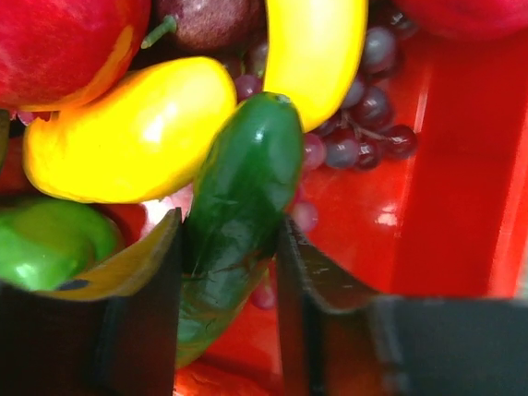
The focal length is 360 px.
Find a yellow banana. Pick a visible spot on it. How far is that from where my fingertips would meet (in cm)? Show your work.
Where the fingertips would meet: pixel (234, 219), depth ≈ 14.9 cm
Yellow banana: pixel (315, 26), depth ≈ 12.5 cm
Forward = object depth − fingertip depth = 12.5 − 14.9 = -2.4 cm
Right of the fingertips ≈ 2.9 cm
Down from the fingertips ≈ -7.0 cm
Straight-line distance = √(forward² + right² + down²) = √((-2.4)² + 2.9² + (-7.0)²) = 7.9 cm
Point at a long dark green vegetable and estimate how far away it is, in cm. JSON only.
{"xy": [242, 174], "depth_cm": 11.5}
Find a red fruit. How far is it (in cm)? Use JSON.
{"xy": [39, 18], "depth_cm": 9.5}
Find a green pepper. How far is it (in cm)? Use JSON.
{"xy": [28, 243], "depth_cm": 14.8}
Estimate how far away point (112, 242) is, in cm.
18.2
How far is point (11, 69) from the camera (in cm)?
10.1
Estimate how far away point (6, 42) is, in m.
0.10
